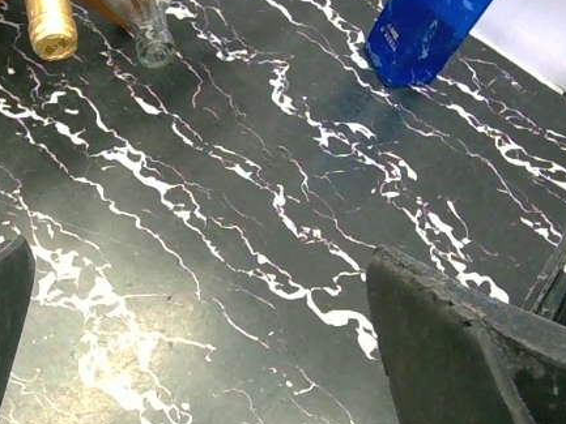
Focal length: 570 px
Who's farther from the camera here, pixel (17, 364) or pixel (162, 78)?
pixel (162, 78)
I need to know which is nearer the camera, pixel (8, 223) or pixel (506, 133).
pixel (8, 223)
Give me the depth of pixel (371, 146). Use mm. No need to be exact. Leave out the unit.
526
Does pixel (493, 196) appear closer to the camera than pixel (522, 64) in this picture?
yep
